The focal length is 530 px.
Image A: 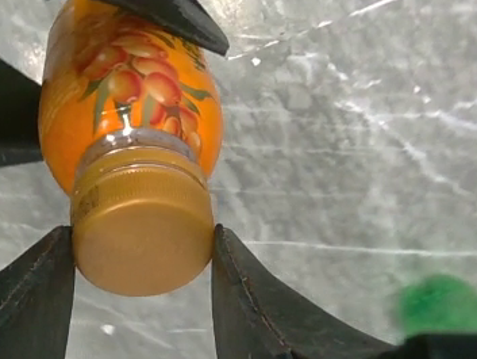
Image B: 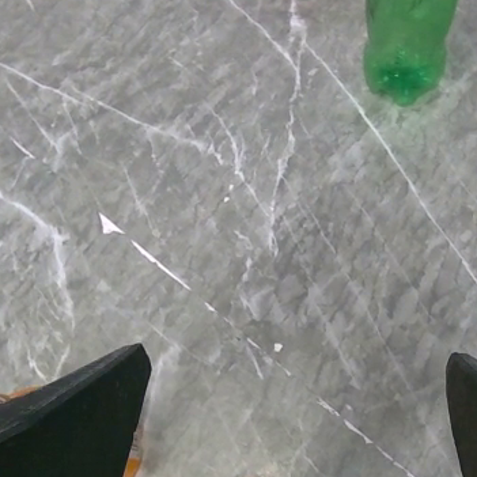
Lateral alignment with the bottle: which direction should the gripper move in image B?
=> Right
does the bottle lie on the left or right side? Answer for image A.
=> Left
